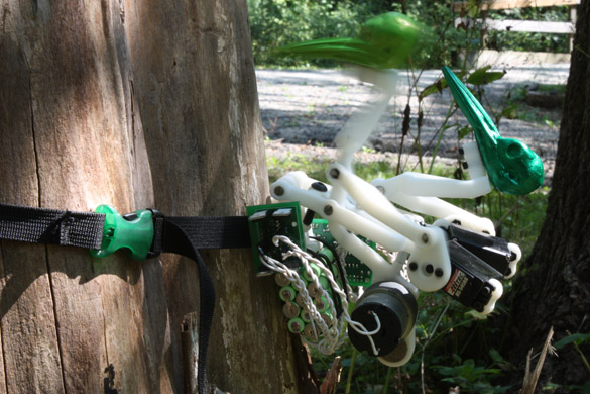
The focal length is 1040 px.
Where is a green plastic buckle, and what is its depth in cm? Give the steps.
Pixel: (126, 232)
Edge pixels: (103, 231), (153, 233)
Span in pixels = sqrt((153 - 103)^2 + (233 - 231)^2) = 50 px
True span ≈ 3.9 cm
Distance = focal length * true span / span in pixels = 1040 * 3.9 / 50 = 81.1 cm
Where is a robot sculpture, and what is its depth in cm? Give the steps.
Pixel: (382, 225)
Edge pixels: (328, 353), (419, 25)
Span in pixels = sqrt((419 - 328)^2 + (353 - 25)^2) = 340 px
True span ≈ 28.9 cm
Distance = focal length * true span / span in pixels = 1040 * 28.9 / 340 = 88.4 cm
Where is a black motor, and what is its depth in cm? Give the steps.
Pixel: (387, 314)
Edge pixels: (363, 351), (401, 285)
Span in pixels = sqrt((401 - 363)^2 + (351 - 285)^2) = 76 px
True span ≈ 6.3 cm
Distance = focal length * true span / span in pixels = 1040 * 6.3 / 76 = 86.2 cm
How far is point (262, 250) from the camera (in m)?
0.871
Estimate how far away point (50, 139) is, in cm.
77.1
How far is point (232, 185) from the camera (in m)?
0.889
